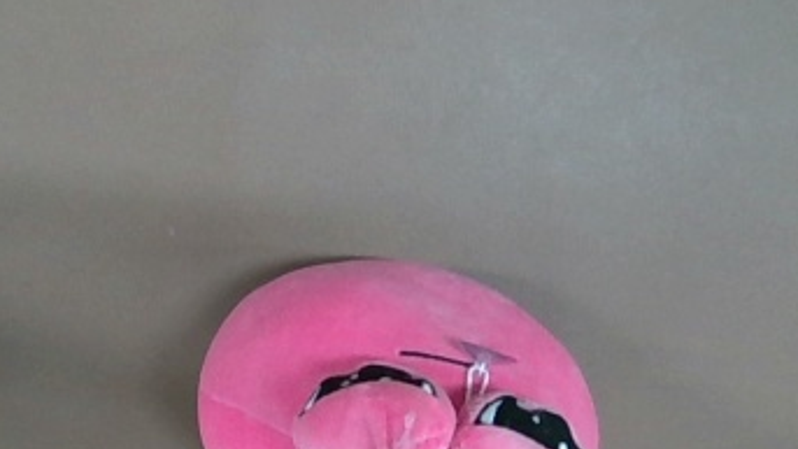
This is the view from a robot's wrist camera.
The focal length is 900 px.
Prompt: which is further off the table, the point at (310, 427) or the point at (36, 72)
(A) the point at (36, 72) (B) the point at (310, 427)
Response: B

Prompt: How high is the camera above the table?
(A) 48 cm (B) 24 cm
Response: A

